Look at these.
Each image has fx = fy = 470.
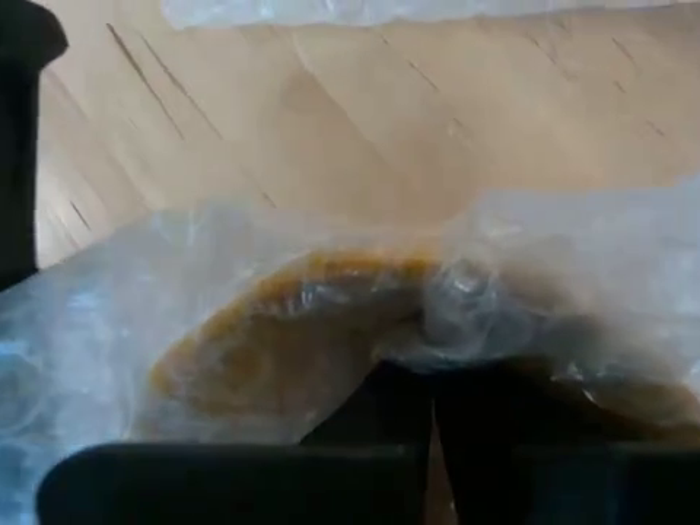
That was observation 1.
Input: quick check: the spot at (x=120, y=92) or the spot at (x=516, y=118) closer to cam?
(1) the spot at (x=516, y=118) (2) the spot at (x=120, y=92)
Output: 1
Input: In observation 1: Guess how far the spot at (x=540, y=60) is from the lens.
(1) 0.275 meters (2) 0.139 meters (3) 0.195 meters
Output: 2
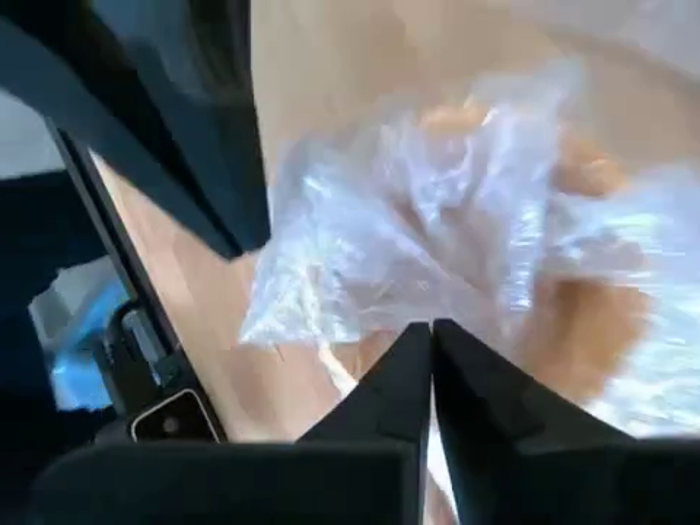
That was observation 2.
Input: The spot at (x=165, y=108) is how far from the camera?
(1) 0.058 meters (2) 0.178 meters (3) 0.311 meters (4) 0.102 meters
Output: 4
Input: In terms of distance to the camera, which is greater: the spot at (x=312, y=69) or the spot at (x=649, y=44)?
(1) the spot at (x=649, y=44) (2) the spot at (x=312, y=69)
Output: 2
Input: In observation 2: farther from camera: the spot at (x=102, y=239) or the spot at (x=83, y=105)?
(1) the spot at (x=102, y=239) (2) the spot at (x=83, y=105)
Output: 1
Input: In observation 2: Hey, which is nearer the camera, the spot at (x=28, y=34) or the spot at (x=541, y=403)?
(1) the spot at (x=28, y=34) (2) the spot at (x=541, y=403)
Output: 2
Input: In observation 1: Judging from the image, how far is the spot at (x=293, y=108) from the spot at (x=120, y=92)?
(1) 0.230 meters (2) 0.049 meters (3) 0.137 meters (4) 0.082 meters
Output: 4
